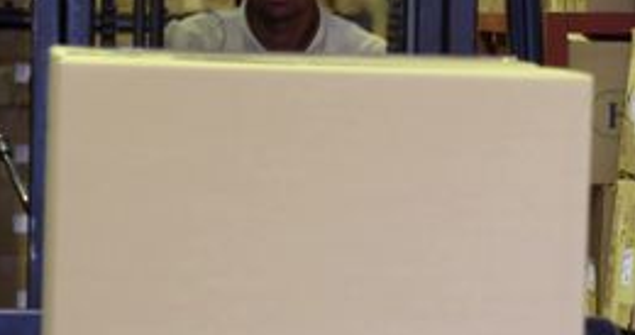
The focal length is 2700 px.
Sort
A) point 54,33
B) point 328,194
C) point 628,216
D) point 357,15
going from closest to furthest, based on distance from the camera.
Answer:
point 328,194 → point 54,33 → point 628,216 → point 357,15

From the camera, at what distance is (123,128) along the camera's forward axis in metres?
2.90

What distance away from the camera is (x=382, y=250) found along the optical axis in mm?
2912

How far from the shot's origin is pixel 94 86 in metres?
2.88

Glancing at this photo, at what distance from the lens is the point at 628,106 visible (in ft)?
23.0

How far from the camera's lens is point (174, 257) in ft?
9.55

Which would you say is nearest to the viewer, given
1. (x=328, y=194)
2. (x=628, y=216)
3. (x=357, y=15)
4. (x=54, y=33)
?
(x=328, y=194)

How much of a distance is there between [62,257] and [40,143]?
1.11m

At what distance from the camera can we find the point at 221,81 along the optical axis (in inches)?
114

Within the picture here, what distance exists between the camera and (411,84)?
114 inches

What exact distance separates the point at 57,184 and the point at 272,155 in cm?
23

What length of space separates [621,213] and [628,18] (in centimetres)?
95

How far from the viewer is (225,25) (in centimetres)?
548

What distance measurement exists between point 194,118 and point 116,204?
125mm

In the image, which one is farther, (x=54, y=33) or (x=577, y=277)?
(x=54, y=33)

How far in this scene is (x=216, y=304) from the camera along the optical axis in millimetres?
2917

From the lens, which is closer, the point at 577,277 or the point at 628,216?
the point at 577,277

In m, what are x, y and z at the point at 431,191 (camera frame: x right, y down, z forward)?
(0.12, 0.03, 2.91)

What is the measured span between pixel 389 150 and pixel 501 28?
6.49 meters

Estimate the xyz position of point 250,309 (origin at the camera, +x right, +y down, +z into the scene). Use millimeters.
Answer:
(-73, 153, 2919)

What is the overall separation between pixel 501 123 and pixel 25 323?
33.3 inches

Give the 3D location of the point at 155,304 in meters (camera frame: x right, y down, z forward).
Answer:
(-0.18, 0.15, 2.91)

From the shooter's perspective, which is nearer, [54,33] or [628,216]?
[54,33]
